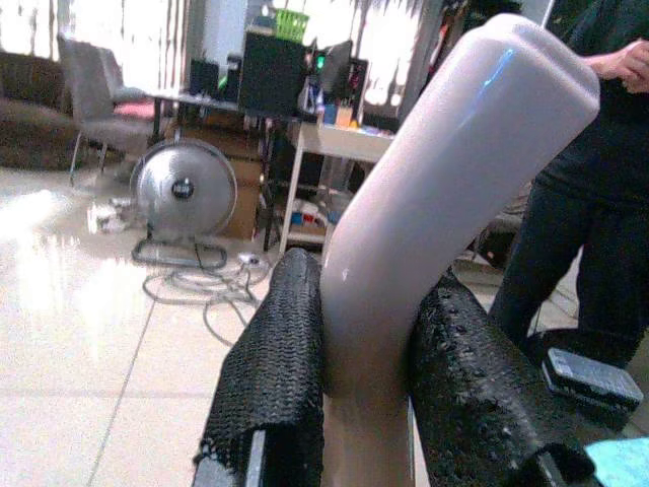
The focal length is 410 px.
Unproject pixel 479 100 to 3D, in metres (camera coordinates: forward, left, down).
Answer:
(0.065, -0.025, -0.022)

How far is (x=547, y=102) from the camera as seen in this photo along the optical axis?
6.4cm

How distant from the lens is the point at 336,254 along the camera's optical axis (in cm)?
8.2

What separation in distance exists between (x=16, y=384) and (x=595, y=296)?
4.637 feet

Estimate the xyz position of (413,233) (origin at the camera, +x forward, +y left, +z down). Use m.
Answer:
(0.070, -0.015, -0.001)

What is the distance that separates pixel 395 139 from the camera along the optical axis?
0.262 feet

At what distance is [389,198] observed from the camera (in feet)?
0.237

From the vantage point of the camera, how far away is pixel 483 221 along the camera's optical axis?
0.234ft

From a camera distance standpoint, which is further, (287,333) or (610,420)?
(610,420)

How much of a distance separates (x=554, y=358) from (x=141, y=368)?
3.198 ft

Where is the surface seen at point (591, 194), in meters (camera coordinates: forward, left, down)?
(0.963, -0.630, -0.105)

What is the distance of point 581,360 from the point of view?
750 millimetres

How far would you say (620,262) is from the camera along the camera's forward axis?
967 millimetres

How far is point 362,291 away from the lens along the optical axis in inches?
2.89

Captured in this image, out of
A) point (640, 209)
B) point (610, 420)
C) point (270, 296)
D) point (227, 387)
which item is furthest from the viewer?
point (640, 209)

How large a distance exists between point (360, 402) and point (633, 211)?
3.630ft

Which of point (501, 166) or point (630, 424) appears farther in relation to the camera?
point (630, 424)

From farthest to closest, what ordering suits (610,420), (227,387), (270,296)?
(610,420) → (270,296) → (227,387)

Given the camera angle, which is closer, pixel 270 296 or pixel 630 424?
pixel 270 296

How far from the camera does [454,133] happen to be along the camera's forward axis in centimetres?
6.6

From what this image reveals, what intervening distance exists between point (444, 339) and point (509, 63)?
45 mm

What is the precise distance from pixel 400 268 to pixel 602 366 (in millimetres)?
864
